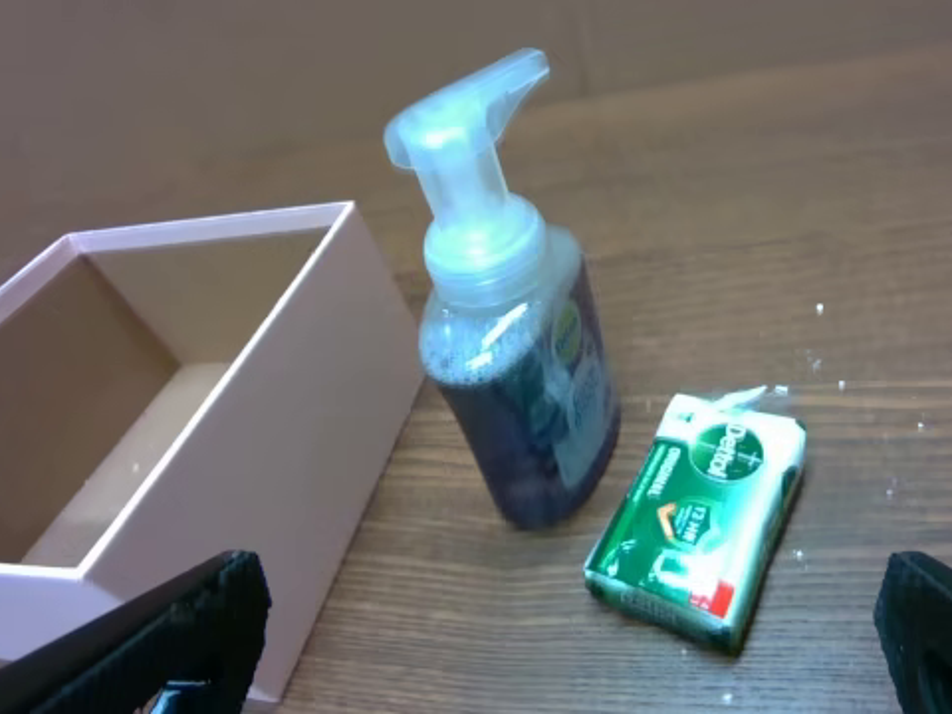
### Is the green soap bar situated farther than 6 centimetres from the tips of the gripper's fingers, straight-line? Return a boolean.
true

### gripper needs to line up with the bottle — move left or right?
left

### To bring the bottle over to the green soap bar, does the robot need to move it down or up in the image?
down

